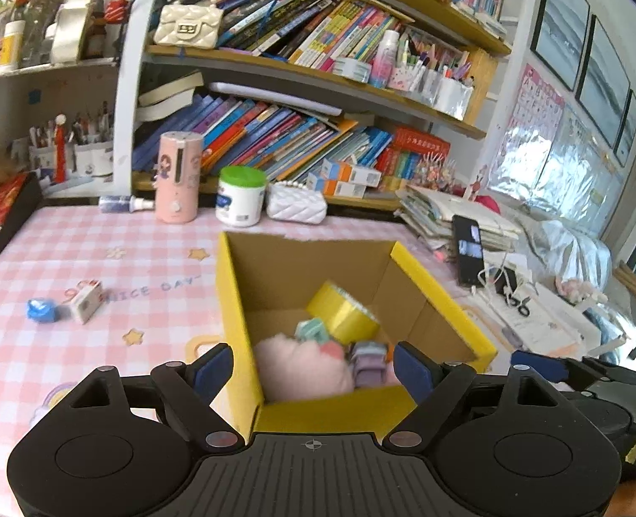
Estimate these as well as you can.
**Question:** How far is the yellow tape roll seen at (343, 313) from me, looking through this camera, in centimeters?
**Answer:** The camera is 34.8 cm from the yellow tape roll seen at (343, 313).

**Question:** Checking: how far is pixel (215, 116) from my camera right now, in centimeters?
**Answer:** 63.1 cm, roughly.

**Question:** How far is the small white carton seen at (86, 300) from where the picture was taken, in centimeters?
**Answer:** I'd say 30.5 cm.

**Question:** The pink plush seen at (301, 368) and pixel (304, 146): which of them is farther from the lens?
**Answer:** Pixel (304, 146) is farther.

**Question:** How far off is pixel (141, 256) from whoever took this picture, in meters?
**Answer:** That's 0.446 m.

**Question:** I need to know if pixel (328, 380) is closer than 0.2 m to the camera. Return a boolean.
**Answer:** False

